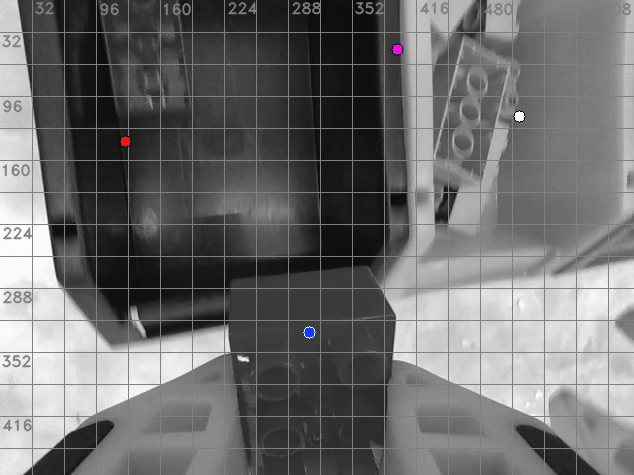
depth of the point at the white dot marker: 229 millimeters
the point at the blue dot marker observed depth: 72 millimeters
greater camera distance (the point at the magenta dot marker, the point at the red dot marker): The point at the red dot marker
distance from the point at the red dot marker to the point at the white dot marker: 219 millimeters
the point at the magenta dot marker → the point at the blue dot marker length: 115 millimeters
